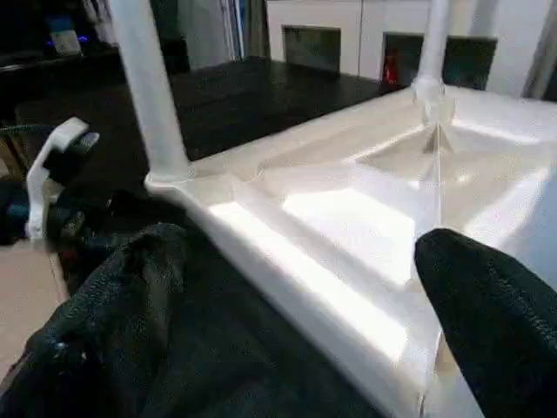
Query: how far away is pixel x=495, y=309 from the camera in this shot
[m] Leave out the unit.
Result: 0.064
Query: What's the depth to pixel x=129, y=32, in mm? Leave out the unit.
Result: 317
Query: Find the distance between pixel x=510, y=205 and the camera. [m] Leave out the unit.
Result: 0.344
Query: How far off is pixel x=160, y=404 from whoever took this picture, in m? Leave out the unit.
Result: 0.213
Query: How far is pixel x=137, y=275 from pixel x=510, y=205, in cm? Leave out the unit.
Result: 38.0
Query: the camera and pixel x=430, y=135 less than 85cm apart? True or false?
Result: true
